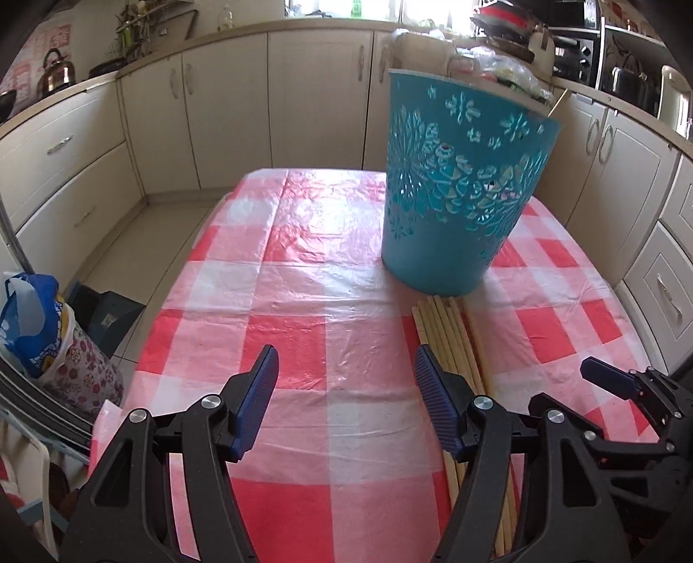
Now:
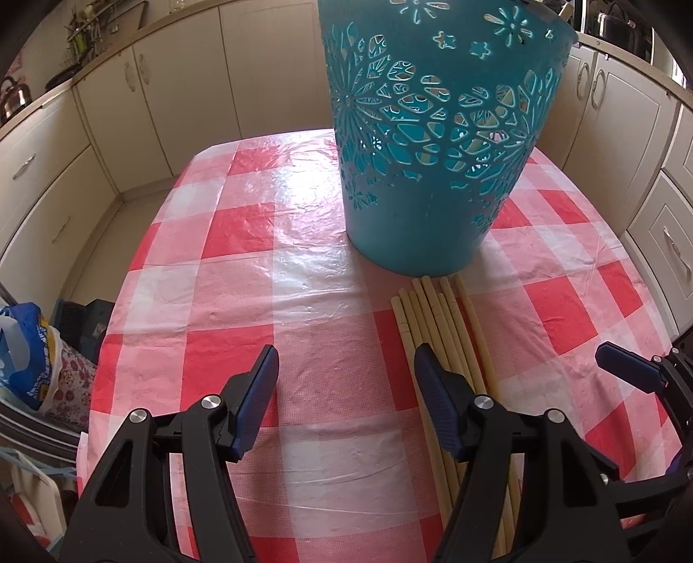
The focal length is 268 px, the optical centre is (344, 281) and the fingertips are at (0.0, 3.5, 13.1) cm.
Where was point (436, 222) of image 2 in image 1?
[453, 253]
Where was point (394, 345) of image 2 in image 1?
[413, 341]
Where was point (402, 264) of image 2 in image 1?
[422, 284]
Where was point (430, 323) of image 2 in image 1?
[440, 329]
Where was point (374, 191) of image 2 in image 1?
[413, 227]
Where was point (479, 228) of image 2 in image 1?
[483, 261]
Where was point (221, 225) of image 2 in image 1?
[278, 237]
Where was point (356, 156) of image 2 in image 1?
[404, 200]
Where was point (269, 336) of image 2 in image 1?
[321, 325]
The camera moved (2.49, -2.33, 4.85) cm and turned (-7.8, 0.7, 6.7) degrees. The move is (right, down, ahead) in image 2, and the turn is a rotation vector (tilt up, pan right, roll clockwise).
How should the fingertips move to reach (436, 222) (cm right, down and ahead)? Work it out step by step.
Same point in image 1: (453, 253)
Lens distortion: small
Without the rotation = (453, 253) rotated by (7.8, -0.7, -6.7) degrees = (446, 203)
Parallax in y = 203 − 222 = -19 px
Pixels from centre = 203 − 281 = -78 px
Depth = (focal length × move down − pixels from centre × move ahead) / parallax = (268 × (-2.33) − (-78) × 4.85) / (-19) = (-624.44 − (-378.3)) / (-19) = -246.14 / (-19) = 13.0 cm
Right of the camera ≈ 4.7 cm
Down from the camera ≈ -3.0 cm
Offset = (right, down, depth) − fingertips = (4.7, -3.0, 13.0) − (0.0, 3.5, 13.1) = (4.7, -6.5, -0.1) cm
Between the fingers? no
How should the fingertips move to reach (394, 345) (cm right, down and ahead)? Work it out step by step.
Same point in image 1: (413, 341)
Lens distortion: small
Without the rotation = (413, 341) rotated by (7.8, -0.7, -6.7) degrees = (413, 296)
Parallax in y = 296 − 345 = -49 px
Pixels from centre = 296 − 281 = 15 px
Depth = (focal length × move down − pixels from centre × move ahead) / parallax = (268 × (-2.33) − 15 × 4.85) / (-49) = (-624.44 − 72.75) / (-49) = -697.19 / (-49) = 14.2 cm
Right of the camera = (x − centre x) × depth / focal length = (394 − 344) × 14.2 / 268 = 2.6 cm
Down from the camera = (y − centre y) × depth / focal length = (345 − 281) × 14.2 / 268 = 3.4 cm
Offset = (right, down, depth) − fingertips = (2.6, 3.4, 14.2) − (0.0, 3.5, 13.1) = (2.6, -0.1, 1.1) cm
Between the fingers? maybe
